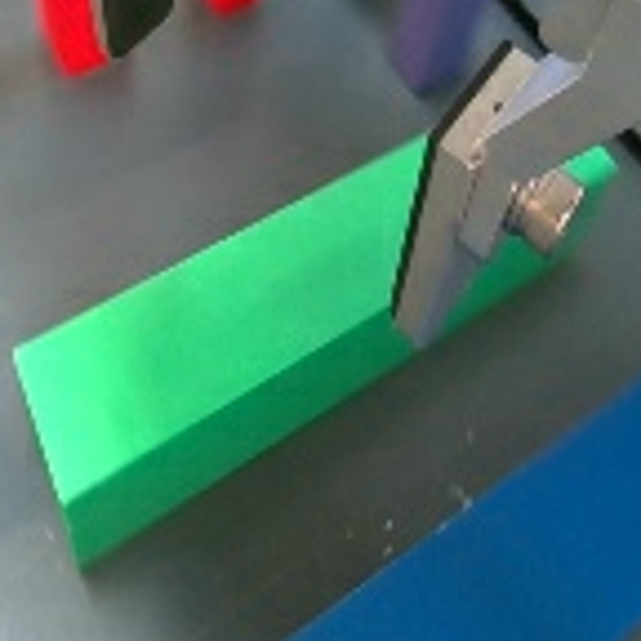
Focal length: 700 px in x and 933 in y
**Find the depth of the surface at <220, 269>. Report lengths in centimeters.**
Roughly 20.2 centimeters.

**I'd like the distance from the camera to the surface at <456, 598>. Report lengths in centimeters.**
I'd estimate 17.4 centimeters.

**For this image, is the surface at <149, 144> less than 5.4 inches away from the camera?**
no

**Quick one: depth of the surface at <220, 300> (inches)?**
The depth is 7.8 inches.

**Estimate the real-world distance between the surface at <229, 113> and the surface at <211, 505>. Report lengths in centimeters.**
Just about 12.7 centimeters.

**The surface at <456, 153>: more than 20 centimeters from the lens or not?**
no

